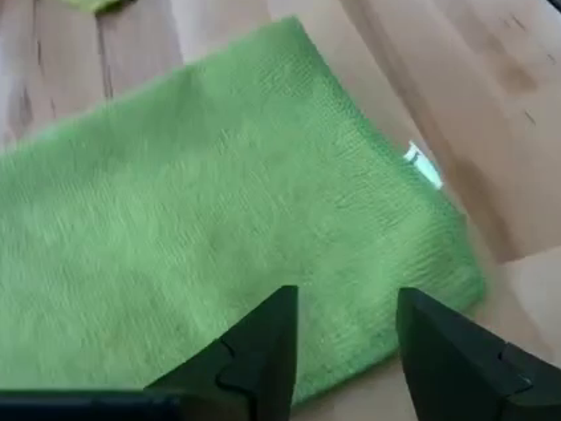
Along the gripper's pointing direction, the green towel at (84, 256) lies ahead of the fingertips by 0.055 m.
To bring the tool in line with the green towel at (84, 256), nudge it left.
